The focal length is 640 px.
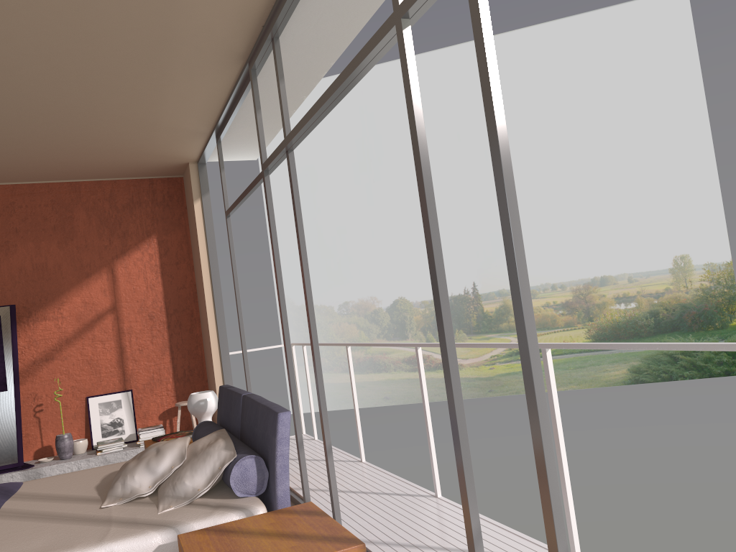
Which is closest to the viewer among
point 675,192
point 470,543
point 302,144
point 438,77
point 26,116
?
point 470,543

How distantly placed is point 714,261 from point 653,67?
22.0 feet

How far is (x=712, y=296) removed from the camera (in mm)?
20526

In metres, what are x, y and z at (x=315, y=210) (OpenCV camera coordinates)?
(-2.01, -2.54, 24.60)

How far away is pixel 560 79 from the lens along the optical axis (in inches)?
865

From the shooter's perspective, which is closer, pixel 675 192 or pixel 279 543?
pixel 279 543

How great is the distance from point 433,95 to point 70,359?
19.0 meters

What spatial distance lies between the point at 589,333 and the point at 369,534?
19.5m

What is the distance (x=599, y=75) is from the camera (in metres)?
21.6

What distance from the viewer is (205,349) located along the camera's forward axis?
712 cm

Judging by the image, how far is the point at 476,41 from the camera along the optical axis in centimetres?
194

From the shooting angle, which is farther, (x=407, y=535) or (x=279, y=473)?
(x=407, y=535)

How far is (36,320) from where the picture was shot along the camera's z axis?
6658mm

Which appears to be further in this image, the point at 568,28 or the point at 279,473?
the point at 568,28

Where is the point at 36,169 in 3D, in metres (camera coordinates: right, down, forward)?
(-3.29, -1.06, 6.33)

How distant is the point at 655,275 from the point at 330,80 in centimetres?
1371

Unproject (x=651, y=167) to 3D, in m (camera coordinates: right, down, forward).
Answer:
(9.38, -3.60, 21.09)

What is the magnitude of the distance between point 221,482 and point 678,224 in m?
20.8

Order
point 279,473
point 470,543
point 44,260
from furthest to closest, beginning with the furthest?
1. point 44,260
2. point 279,473
3. point 470,543

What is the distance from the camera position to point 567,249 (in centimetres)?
2186

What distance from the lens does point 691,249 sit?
20724 mm

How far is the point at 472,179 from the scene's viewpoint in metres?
22.8

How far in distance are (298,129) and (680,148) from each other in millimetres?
20570
